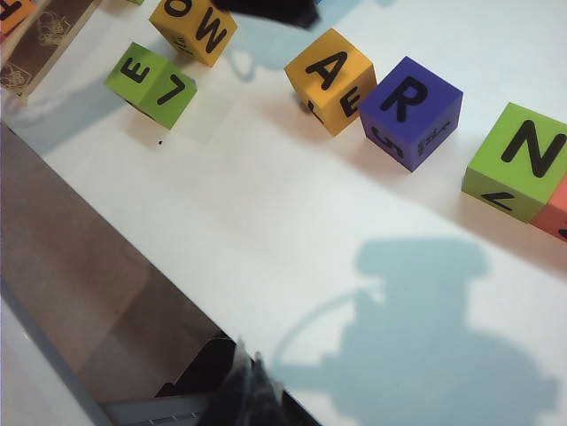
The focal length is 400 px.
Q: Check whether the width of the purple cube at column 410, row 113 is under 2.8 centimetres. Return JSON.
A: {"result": false}
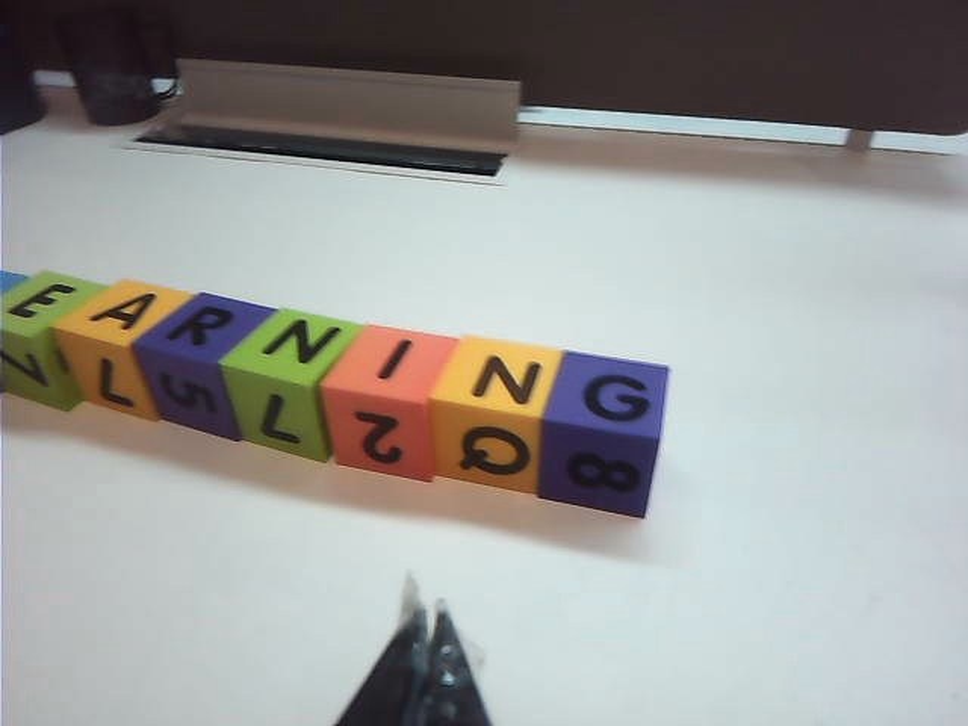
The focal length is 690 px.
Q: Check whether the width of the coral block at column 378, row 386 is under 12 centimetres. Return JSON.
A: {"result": true}
